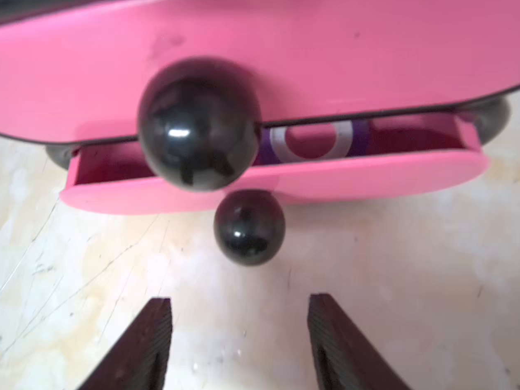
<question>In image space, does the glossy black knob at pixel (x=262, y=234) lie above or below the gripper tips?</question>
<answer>Above.</answer>
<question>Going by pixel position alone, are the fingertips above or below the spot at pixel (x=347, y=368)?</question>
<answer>Above.</answer>
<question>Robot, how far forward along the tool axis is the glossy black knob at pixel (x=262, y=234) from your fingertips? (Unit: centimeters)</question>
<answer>1.5 cm forward.</answer>
